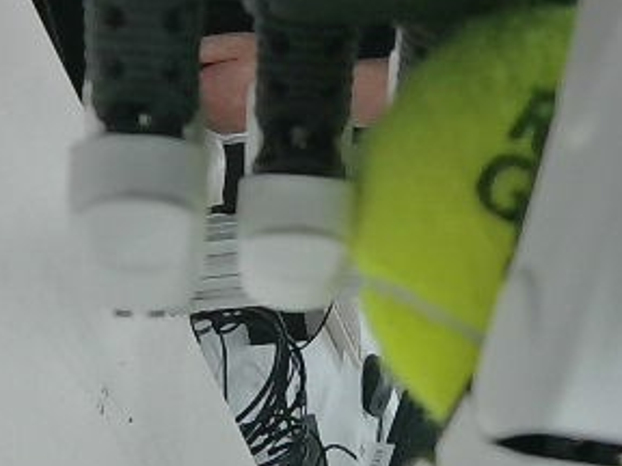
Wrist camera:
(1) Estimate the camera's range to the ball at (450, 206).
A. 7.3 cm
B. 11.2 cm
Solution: B. 11.2 cm
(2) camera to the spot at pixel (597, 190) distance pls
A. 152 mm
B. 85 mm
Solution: B. 85 mm
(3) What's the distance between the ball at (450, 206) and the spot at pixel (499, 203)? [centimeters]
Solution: 0.6 cm.
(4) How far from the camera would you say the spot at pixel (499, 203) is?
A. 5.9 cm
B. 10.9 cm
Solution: B. 10.9 cm
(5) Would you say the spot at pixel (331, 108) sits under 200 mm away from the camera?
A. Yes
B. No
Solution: A. Yes
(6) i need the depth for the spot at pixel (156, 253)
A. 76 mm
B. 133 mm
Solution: B. 133 mm
